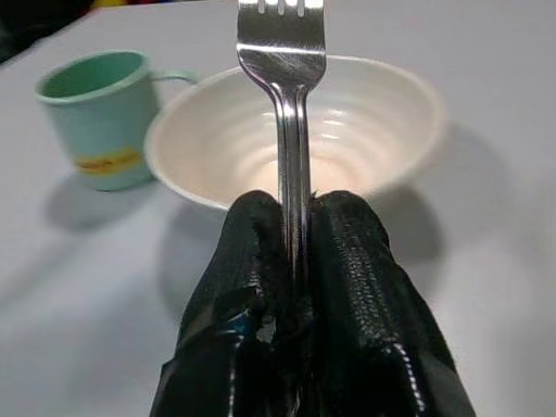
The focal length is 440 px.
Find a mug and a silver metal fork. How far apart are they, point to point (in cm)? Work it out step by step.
Mug: at (100, 99), depth ≈ 27.2 cm
Silver metal fork: at (280, 43), depth ≈ 11.9 cm
Offset across the image ≈ 10.4 cm
Depth offset = 27.2 - 11.9 = 15.3 cm
Straight-line distance = √(offset across the image² + depth offset²) = √(10.4² + 15.3²) = 18.5 cm
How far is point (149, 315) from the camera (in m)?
0.230
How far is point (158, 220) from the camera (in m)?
0.287
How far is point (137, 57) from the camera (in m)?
0.320
